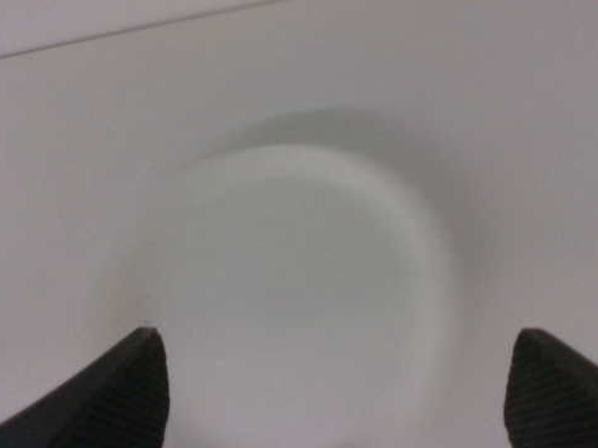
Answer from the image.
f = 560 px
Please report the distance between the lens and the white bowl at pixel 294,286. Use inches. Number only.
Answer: 12
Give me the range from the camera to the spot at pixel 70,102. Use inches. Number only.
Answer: 13
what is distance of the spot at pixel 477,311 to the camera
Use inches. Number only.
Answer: 12
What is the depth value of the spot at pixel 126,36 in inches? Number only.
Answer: 13
